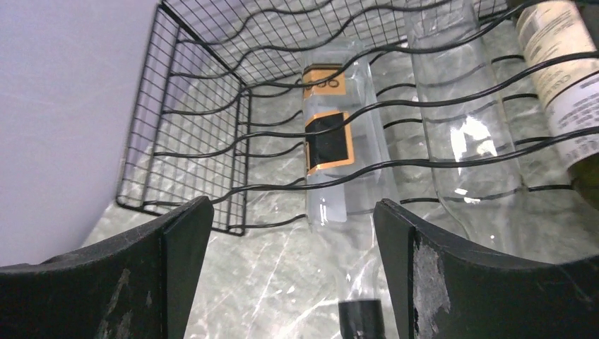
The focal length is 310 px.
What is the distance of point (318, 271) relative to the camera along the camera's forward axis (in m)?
0.29

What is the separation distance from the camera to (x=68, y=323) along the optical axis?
61mm

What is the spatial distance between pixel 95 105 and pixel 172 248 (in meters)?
0.39

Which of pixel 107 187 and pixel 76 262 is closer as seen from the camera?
pixel 76 262

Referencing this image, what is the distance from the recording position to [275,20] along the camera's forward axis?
1.429 ft

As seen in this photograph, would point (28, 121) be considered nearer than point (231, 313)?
No

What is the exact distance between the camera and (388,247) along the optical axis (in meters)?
0.13

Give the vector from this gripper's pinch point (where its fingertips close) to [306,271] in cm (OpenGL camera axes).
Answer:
(0.7, -8.0, -14.3)

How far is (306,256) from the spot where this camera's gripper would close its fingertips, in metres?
0.16

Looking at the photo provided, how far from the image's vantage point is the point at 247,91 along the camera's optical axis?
41.0cm

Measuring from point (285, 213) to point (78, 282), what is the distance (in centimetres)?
26.3

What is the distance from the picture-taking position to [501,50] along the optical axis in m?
0.29

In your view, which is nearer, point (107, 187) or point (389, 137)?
point (389, 137)

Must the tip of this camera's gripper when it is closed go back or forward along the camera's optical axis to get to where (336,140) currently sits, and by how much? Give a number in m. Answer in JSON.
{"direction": "forward", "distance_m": 0.090}

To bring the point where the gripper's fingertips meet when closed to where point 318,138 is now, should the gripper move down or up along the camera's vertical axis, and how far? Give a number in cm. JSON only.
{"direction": "up", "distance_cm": 4.2}

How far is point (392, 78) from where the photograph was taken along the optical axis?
32.6 centimetres

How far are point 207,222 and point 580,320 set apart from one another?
0.13m

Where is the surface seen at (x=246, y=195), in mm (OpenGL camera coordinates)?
(-67, -31, -352)

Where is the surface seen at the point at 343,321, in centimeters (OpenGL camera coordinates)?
(2.6, -10.4, -20.8)

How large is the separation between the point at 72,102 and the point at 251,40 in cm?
24.6

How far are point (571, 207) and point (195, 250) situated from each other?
0.27m

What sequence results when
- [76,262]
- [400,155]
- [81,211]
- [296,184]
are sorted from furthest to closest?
[81,211], [296,184], [400,155], [76,262]

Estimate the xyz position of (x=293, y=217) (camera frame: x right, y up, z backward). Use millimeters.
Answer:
(-12, -51, -318)

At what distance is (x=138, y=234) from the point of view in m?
0.10

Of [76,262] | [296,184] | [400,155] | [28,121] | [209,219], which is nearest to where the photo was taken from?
[76,262]

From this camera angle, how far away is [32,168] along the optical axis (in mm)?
375
